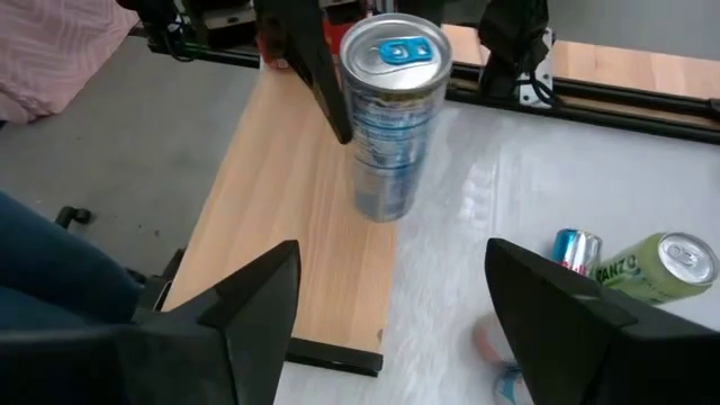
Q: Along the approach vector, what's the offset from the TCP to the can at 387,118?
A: Moving straight along its axis, the tool tip reaches the level of the can at 387,118 after 3.3 in.
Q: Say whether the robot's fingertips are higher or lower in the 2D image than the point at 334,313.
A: The robot's fingertips are higher in the 2D image.
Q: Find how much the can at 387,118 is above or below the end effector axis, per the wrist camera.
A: The gripper's vertical error to the can at 387,118, expressed in its own frame, is 1.2 in up.
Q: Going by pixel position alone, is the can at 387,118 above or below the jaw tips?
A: The can at 387,118 appears above the jaw tips in the camera image.
